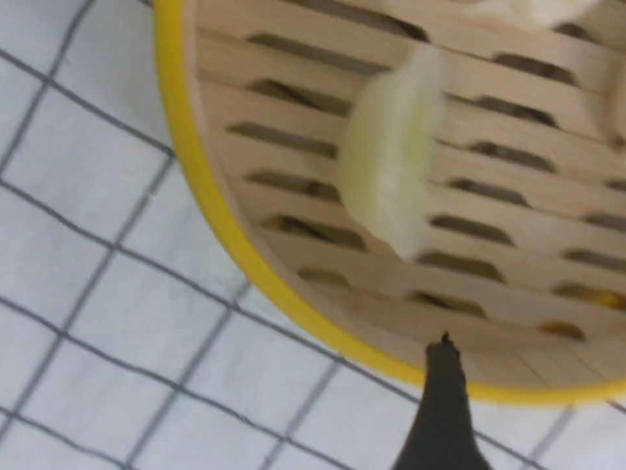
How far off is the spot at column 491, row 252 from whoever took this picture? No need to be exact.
19 cm
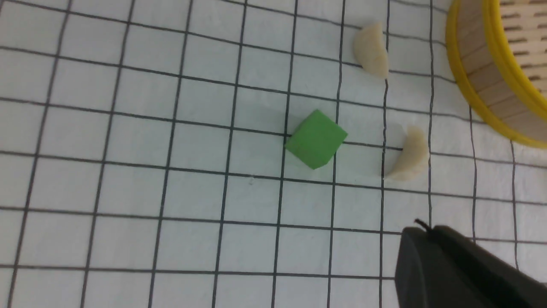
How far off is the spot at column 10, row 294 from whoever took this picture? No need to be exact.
28 cm
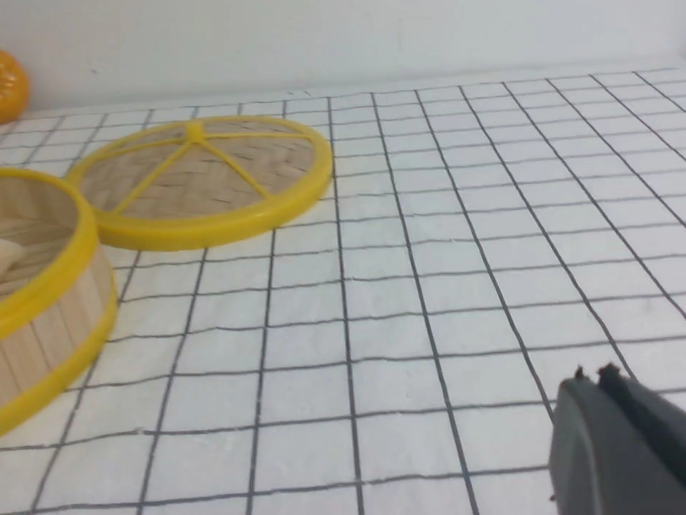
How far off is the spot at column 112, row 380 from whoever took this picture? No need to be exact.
36 cm
